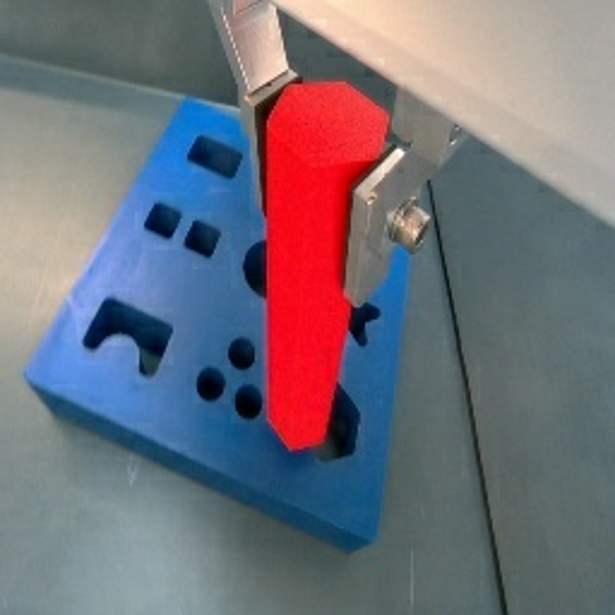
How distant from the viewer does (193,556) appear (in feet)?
0.817

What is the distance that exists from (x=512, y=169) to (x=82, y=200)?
16.27 inches

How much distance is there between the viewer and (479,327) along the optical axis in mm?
345

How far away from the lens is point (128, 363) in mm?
240

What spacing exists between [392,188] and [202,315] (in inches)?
7.32

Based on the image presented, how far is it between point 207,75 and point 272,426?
0.322 meters

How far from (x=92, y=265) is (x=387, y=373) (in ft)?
0.718

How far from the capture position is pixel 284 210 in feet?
0.407

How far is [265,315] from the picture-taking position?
0.893ft

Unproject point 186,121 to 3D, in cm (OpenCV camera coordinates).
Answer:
(-10.3, -12.6, 33.6)

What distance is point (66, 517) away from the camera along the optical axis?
0.244 metres

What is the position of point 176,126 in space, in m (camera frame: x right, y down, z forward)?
(-0.110, -0.121, 0.332)

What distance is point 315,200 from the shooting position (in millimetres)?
113

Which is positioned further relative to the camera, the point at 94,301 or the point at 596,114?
the point at 94,301

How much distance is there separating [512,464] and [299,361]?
0.226m

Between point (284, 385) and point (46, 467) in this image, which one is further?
point (46, 467)

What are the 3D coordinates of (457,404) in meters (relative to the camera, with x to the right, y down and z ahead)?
(0.140, 0.065, 0.332)

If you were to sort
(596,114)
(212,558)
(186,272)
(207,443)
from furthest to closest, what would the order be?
1. (186,272)
2. (212,558)
3. (207,443)
4. (596,114)

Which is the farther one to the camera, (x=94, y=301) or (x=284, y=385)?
(x=94, y=301)

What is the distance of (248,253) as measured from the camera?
29.8 cm

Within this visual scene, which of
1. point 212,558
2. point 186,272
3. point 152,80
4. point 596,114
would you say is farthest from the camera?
point 152,80

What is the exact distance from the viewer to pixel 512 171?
0.368 metres

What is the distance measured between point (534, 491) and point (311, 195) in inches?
10.61
